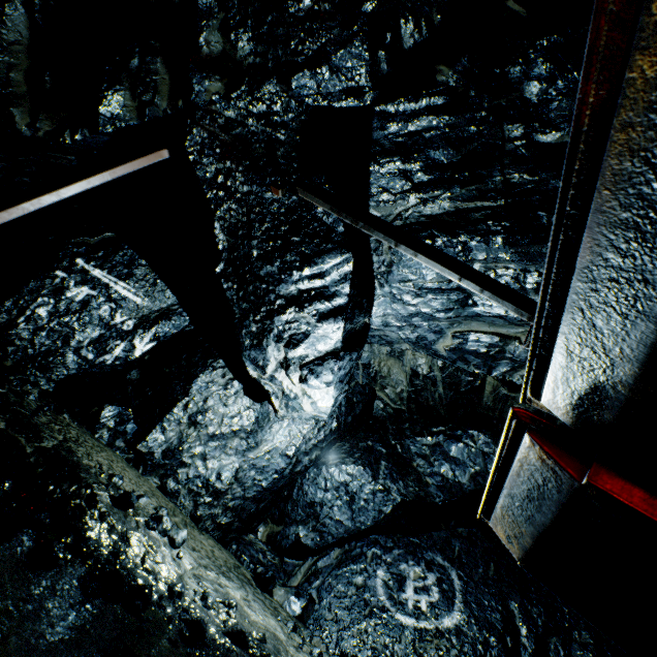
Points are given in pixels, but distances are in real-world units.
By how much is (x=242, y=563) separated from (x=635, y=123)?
30.3 feet

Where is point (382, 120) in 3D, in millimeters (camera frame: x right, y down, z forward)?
(693, -2657, 4218)

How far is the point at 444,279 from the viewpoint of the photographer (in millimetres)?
5519

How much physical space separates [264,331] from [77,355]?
422cm

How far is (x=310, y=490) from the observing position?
28.3 feet

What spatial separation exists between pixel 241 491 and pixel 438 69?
8553 millimetres

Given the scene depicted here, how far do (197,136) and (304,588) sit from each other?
29.2 feet

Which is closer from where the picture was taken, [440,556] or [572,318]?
[572,318]

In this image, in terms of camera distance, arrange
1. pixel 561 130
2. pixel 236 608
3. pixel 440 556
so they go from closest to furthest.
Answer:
pixel 561 130 < pixel 236 608 < pixel 440 556

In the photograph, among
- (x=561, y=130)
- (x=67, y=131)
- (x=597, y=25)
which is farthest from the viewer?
(x=561, y=130)

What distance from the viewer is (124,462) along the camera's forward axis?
21.1 feet

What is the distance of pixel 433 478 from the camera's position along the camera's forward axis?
8664 mm

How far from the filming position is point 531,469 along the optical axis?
183 cm

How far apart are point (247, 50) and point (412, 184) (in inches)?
103

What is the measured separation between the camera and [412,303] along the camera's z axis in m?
6.20

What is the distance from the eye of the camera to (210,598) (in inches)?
170

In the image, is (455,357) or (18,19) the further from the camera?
(455,357)

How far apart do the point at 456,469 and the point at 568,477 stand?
795cm

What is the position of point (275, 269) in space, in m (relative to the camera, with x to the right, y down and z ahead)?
(-0.76, -0.85, 4.71)

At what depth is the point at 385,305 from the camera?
6484 mm

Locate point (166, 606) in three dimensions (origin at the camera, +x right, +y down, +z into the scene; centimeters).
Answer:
(-185, 319, 378)

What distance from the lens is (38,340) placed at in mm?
6145

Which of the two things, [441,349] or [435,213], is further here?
[441,349]
